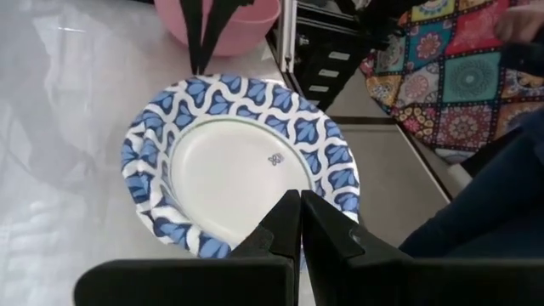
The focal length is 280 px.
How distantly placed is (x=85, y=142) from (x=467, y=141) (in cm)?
245.7

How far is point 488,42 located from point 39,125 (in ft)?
7.63

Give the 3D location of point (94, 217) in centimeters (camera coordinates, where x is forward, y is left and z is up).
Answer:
(19.0, 12.6, -4.3)

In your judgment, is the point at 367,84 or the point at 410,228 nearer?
the point at 410,228

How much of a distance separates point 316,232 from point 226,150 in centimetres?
19.9

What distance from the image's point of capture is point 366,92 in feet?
7.50

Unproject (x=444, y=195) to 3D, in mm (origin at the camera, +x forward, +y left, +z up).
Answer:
(1820, -1129, -269)

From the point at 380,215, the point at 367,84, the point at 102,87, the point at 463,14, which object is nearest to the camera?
the point at 102,87

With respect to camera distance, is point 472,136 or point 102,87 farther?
point 472,136

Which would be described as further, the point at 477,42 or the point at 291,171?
the point at 477,42

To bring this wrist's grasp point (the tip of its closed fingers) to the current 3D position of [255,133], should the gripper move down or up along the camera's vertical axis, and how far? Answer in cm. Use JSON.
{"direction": "up", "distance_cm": 4.2}

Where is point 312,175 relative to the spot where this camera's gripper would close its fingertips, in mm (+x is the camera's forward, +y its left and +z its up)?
(168, -28, -1)

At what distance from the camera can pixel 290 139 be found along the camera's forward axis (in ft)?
0.94

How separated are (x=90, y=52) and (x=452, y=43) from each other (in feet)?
7.44

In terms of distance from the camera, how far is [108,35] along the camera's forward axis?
30.0 cm

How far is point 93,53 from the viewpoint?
277 mm

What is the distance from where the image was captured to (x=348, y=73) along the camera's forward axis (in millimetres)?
587

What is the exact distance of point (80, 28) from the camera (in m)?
0.29

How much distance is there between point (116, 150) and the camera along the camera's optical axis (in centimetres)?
22.6

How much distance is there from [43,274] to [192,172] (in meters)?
0.12

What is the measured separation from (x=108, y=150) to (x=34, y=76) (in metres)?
0.10

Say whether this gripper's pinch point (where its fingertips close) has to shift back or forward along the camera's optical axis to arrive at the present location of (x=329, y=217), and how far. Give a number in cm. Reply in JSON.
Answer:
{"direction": "back", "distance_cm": 3.0}

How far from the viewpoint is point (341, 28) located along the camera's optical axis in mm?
504

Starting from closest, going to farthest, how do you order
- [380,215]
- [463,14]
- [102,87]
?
1. [102,87]
2. [380,215]
3. [463,14]

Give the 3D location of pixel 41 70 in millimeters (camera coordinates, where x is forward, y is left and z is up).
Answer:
(241, 207, 76)

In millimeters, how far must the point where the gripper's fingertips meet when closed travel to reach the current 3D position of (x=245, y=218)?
139

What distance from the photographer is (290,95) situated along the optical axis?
0.28 meters
